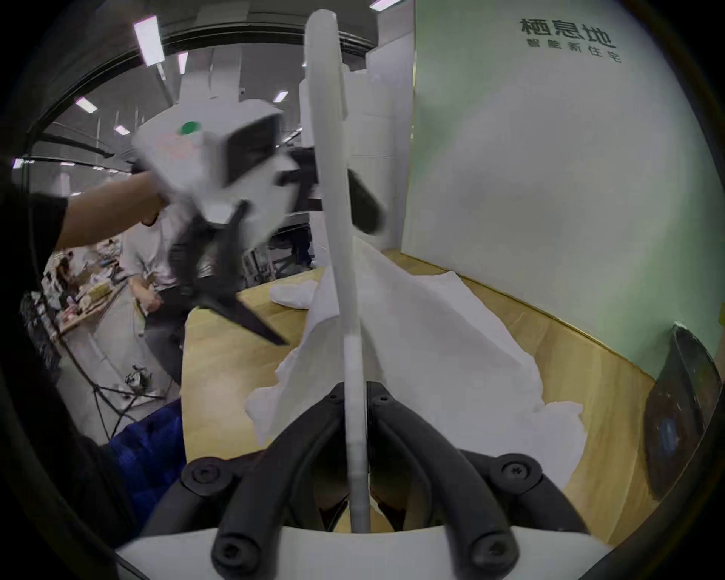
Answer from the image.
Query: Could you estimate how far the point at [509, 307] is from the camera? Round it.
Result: roughly 0.44 m
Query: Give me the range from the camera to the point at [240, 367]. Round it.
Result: roughly 0.32 m
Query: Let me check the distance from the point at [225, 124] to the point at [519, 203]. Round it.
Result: roughly 0.58 m
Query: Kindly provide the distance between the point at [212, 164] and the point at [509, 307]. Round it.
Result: roughly 0.58 m
